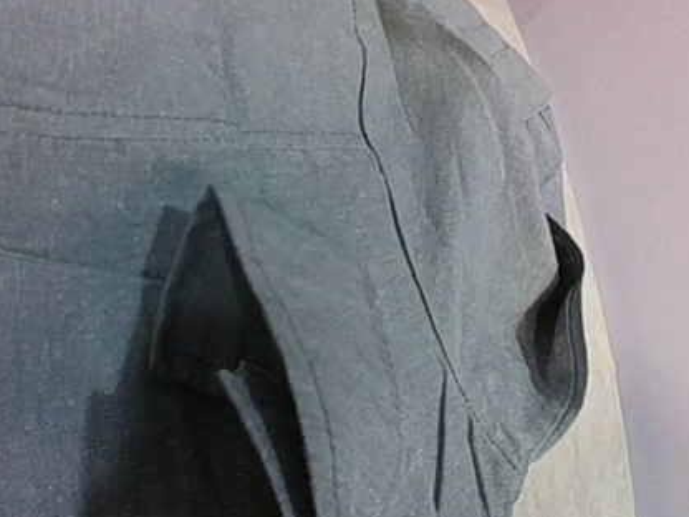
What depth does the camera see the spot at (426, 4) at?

28.6 centimetres

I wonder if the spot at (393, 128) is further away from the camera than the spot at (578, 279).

No

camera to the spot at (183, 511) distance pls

11.9 centimetres

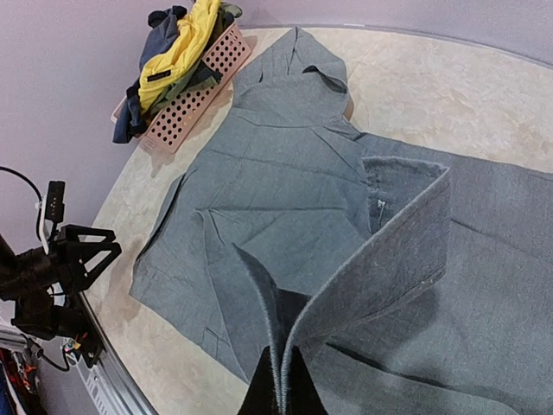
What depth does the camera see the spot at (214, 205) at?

40.8 centimetres

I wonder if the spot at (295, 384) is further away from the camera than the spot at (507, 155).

No

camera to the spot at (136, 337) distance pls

40.6 centimetres

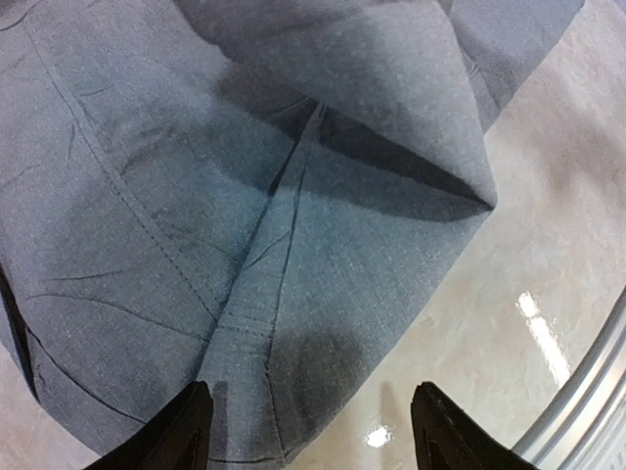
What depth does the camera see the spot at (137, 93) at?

14.7 centimetres

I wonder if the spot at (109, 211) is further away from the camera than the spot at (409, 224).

No

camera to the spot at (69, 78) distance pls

15.2 centimetres

